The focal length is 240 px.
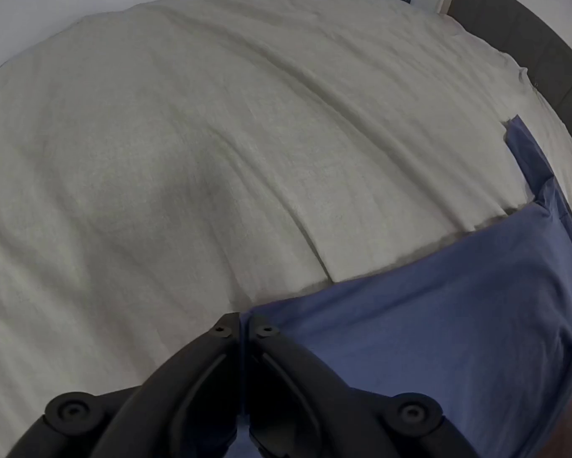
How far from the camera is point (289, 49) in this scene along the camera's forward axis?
0.766 feet

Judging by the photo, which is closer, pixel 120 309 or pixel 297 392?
pixel 297 392

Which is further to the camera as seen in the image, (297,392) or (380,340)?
(380,340)

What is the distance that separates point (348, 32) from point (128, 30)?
367mm

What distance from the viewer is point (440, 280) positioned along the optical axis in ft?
0.494

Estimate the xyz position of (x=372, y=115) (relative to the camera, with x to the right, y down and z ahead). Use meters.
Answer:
(0.084, -0.103, 0.200)

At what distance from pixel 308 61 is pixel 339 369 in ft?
0.932

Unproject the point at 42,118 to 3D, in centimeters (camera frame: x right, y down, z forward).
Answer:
(-26.7, -12.2, 14.8)

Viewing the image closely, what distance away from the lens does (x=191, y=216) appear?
0.448 ft

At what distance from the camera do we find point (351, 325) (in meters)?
0.129

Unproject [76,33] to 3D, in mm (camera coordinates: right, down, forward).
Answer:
(-430, -425, 250)

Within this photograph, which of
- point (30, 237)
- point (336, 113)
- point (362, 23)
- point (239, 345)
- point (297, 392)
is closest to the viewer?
point (297, 392)

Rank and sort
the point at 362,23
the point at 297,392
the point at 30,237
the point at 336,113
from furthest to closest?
the point at 362,23 > the point at 336,113 > the point at 30,237 > the point at 297,392

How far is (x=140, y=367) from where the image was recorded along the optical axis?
10.0 cm

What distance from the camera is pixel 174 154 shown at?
0.151 m

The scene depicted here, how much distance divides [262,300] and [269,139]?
113 mm

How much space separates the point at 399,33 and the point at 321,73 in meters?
0.315

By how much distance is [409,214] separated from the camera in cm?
16.4

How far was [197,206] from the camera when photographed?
0.458 ft

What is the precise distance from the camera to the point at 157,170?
0.474 ft

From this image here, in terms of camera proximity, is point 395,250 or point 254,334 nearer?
point 254,334

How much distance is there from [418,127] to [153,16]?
0.475m

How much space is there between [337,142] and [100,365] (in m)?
0.222
